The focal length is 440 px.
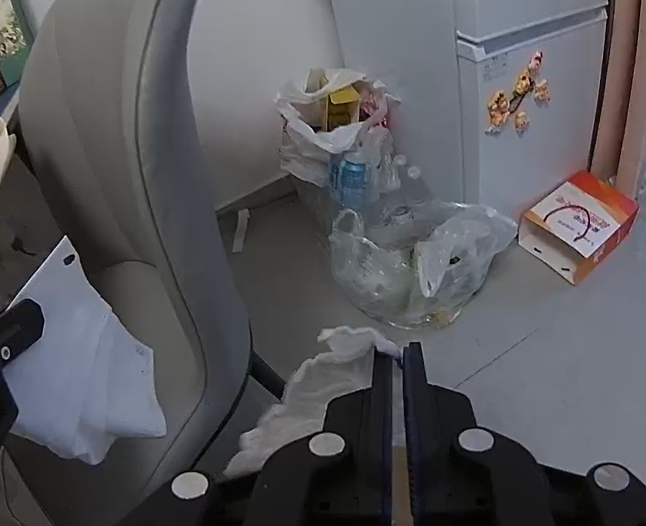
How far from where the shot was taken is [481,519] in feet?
0.208

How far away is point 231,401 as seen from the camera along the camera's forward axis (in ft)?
1.792

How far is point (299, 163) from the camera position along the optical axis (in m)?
1.048

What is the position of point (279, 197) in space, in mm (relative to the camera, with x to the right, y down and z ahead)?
(-140, -207, 1400)

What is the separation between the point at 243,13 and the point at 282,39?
0.452 ft

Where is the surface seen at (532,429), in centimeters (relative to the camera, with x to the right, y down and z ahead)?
(40.8, 34.0, 76.9)

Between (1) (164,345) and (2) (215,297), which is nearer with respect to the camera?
(2) (215,297)

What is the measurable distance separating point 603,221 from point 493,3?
2.016ft

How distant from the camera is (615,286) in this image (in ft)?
3.002

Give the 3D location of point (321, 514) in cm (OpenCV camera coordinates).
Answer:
(-0.2, 4.3, 6.8)

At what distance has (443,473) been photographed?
73mm

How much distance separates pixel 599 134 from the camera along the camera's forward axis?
3.150 feet

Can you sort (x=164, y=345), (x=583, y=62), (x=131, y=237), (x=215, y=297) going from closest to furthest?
(x=215, y=297), (x=164, y=345), (x=131, y=237), (x=583, y=62)

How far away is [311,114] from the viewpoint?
104.9 centimetres

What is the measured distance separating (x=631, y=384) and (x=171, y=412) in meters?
0.883

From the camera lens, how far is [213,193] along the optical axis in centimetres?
127.9

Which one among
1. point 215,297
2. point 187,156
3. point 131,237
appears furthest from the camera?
point 131,237

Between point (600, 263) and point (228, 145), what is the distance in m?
1.054

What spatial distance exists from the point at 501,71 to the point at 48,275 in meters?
0.776

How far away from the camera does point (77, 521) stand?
429mm

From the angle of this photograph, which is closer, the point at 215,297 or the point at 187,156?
the point at 187,156

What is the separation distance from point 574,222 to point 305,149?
26.30 inches

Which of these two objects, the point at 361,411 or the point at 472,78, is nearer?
the point at 361,411
